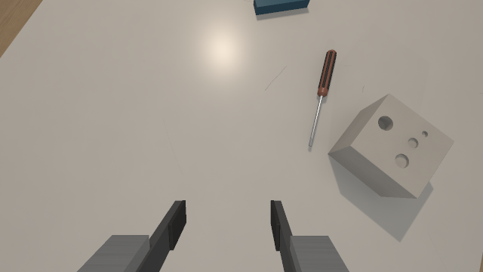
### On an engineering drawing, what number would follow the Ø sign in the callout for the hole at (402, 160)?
1.5 centimetres

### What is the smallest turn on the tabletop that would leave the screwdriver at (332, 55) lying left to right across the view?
74 degrees

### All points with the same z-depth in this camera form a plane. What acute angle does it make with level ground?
13 degrees

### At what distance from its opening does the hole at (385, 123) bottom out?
1.4 centimetres

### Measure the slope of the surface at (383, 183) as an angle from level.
90 degrees

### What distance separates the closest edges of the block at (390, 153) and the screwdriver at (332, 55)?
2.4 centimetres

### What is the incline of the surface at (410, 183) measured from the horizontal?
0 degrees

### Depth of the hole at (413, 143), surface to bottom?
0.3 centimetres

